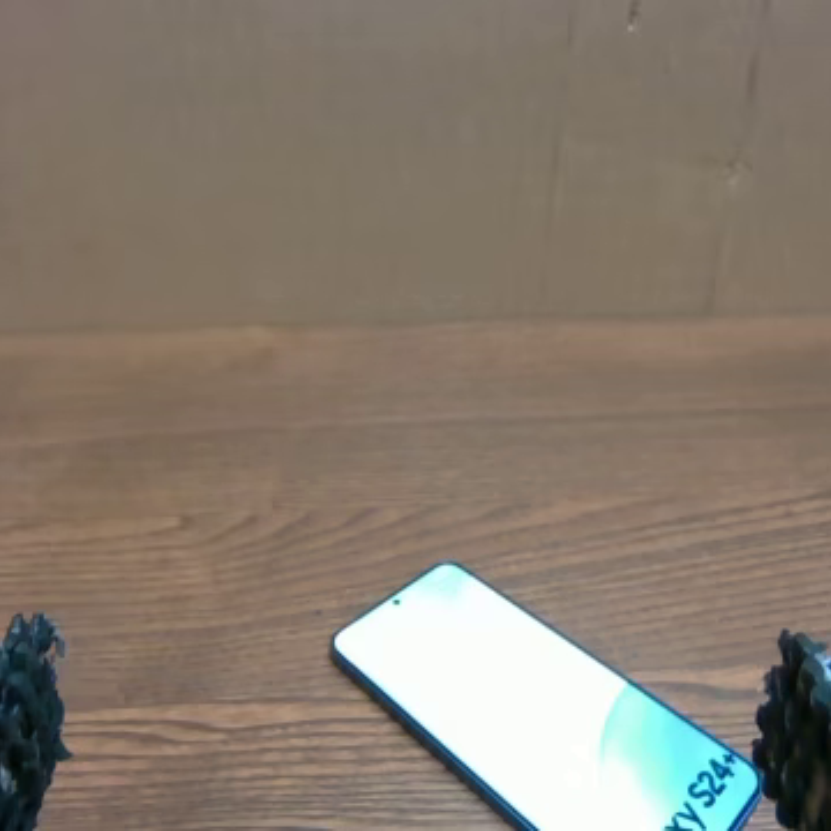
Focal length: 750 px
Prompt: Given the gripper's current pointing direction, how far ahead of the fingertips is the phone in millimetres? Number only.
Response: 119

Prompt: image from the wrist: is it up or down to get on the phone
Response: down

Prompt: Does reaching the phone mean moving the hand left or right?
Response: right

